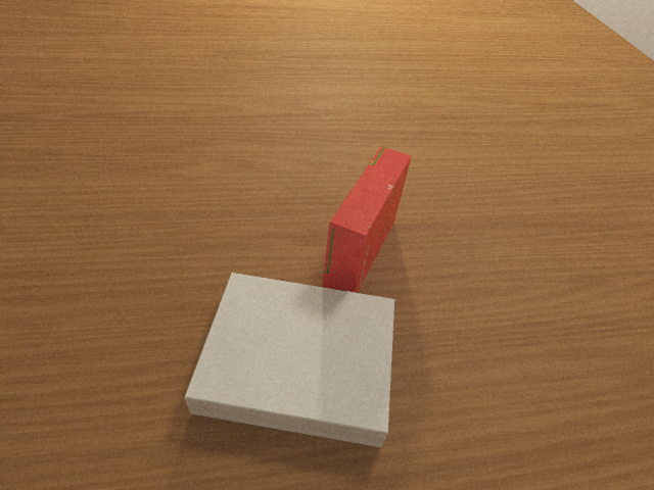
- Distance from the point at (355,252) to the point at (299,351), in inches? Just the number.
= 3.5
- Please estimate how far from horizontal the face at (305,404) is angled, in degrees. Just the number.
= 0
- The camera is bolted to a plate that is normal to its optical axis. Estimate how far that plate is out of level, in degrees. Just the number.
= 43
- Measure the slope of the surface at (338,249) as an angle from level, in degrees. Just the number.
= 90
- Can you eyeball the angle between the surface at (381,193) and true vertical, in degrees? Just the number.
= 89
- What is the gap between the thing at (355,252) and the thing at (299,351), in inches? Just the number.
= 0.4
